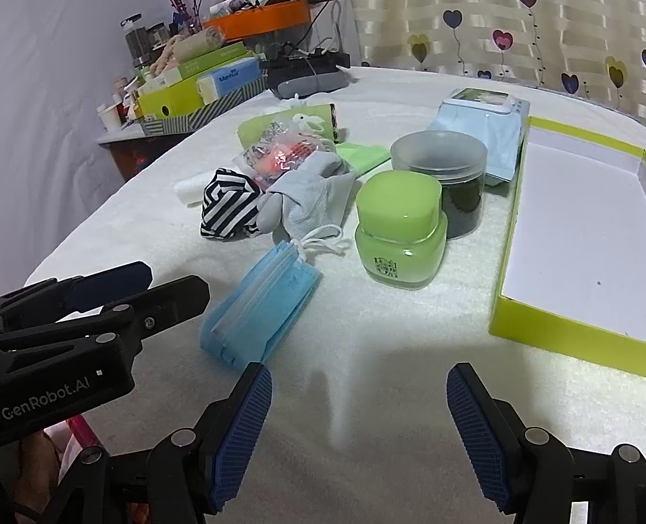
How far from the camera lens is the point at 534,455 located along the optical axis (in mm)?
59

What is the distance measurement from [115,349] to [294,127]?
0.872 ft

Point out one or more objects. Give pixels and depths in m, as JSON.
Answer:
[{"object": "dark jar", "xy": [447, 178], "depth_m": 0.199}, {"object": "empty yellow-green box", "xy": [596, 338], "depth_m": 0.128}, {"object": "green jar", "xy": [403, 234], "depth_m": 0.181}]

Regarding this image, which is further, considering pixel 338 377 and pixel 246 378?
pixel 338 377

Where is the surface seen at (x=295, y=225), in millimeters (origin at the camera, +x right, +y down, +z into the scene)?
(-20, -26, 244)

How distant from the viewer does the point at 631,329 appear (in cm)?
14.4

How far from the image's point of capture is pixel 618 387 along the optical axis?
0.412 feet

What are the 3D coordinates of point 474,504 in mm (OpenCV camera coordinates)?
(65, 108, 111)

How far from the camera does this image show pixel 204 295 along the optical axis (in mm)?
152

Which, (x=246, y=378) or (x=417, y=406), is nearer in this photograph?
(x=246, y=378)

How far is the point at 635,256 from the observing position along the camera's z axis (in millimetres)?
180

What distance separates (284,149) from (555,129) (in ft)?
0.957

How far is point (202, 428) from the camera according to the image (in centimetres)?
7.9

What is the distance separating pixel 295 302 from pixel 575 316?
0.577ft

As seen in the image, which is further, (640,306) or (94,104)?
(94,104)

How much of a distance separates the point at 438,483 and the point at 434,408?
0.130 ft

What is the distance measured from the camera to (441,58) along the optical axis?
65.3 cm

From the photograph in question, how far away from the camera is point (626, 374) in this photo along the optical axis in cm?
12.8
